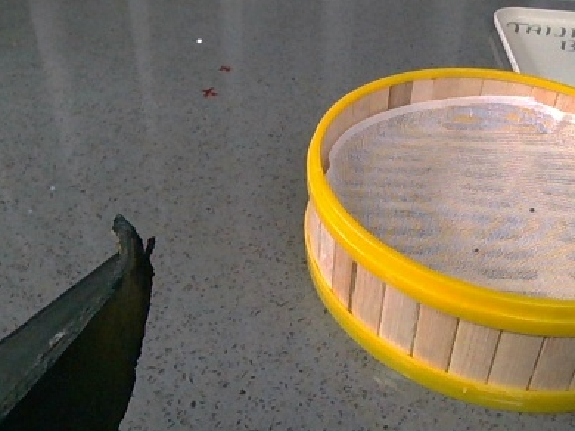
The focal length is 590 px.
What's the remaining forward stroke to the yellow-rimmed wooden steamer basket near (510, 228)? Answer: Still 18.8 cm.
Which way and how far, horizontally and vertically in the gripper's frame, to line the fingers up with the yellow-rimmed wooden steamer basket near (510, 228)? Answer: The sideways and vertical offset from the gripper's axis to the yellow-rimmed wooden steamer basket near (510, 228) is 9.0 cm right and 14.1 cm down.
